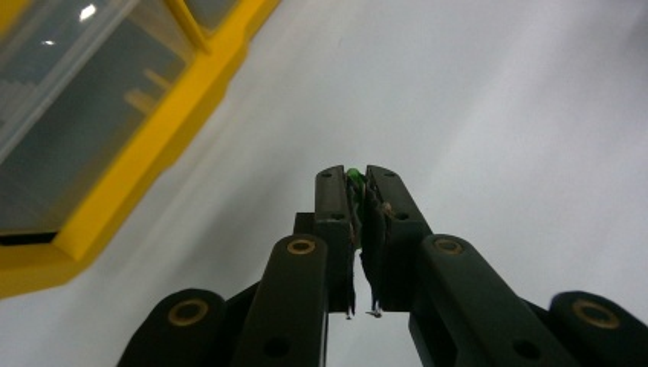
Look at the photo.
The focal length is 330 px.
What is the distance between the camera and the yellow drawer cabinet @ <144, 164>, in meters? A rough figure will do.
Roughly 0.16 m.
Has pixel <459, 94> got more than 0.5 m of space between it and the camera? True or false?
False.
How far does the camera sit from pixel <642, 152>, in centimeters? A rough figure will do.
Roughly 20 cm.
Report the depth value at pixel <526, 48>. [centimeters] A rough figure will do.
Roughly 21 cm.
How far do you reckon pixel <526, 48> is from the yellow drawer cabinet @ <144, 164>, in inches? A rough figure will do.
Roughly 9 in.
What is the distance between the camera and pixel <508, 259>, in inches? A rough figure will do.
Roughly 7 in.
